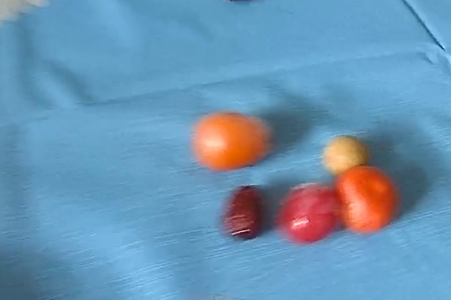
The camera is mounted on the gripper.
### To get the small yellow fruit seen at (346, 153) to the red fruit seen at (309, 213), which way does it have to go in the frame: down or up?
down

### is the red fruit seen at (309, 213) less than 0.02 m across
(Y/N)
N

